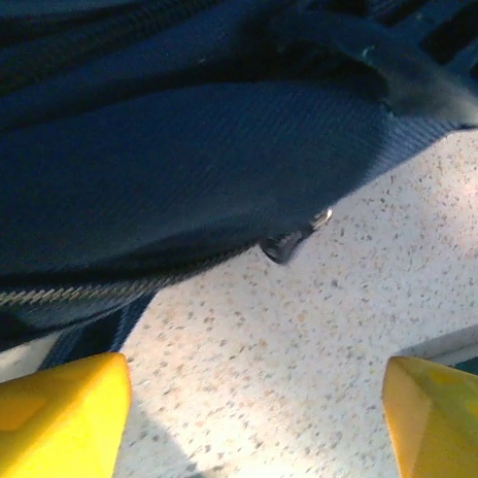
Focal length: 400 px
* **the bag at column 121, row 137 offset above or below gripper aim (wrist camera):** 2 inches up
